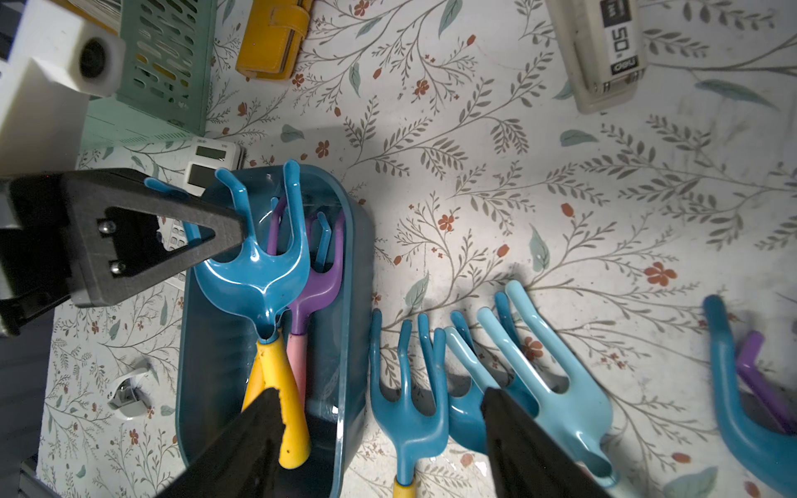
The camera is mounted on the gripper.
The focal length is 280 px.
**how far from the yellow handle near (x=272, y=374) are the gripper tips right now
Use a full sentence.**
The gap from the gripper tips to the yellow handle near (x=272, y=374) is around 135mm.

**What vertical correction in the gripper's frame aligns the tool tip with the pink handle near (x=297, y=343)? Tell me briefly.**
It's 93mm down.

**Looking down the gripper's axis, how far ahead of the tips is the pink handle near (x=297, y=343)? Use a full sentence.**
The gripper's remaining advance to be level with the pink handle near (x=297, y=343) is 119mm.

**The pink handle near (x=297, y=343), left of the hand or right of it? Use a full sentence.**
In the photo, the pink handle near (x=297, y=343) is found to the left of the gripper.

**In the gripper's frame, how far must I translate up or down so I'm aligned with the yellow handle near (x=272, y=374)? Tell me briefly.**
Shift 77mm down.

